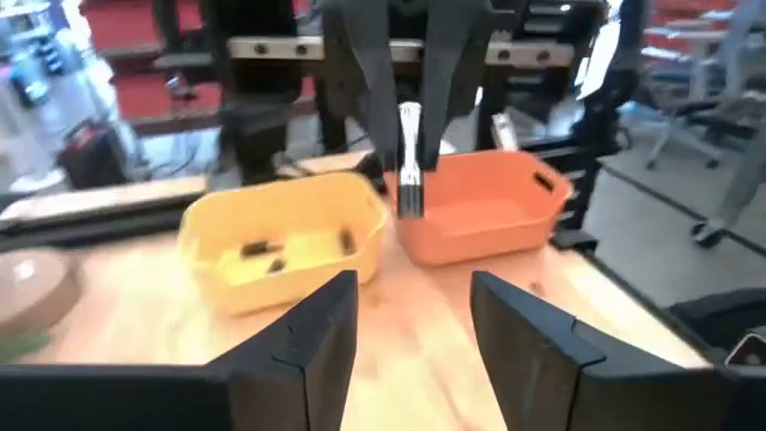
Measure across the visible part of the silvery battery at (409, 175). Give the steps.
Physical span ≈ 4.7 cm
Edges: (406, 102), (411, 217)
Span in pixels = √((411 − 406)² + (217 − 102)²) = 115 px
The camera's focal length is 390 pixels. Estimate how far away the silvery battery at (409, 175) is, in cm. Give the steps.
Distance = focal length × physical span / span in pixels = 390 × 4.7 / 115 = 15.9 cm
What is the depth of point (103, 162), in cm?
210.1
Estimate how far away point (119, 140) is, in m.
2.25
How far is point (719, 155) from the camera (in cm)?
257.6
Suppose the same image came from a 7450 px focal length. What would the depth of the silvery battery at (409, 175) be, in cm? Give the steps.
Distance = focal length × physical span / span in pixels = 7450 × 4.7 / 115 = 304.5 cm
